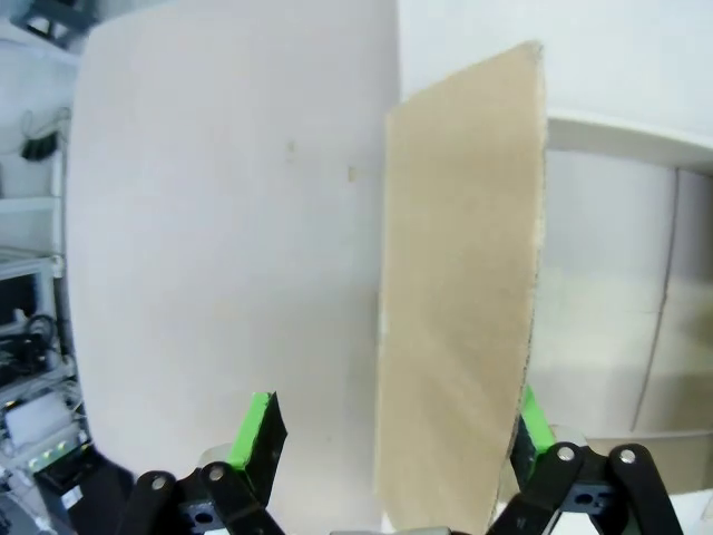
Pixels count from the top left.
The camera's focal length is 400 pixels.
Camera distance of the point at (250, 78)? 13.2 in.
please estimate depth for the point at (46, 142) 56.1 in.
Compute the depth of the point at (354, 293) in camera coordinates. 13.5 in.
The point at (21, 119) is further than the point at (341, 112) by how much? 37.9 in.
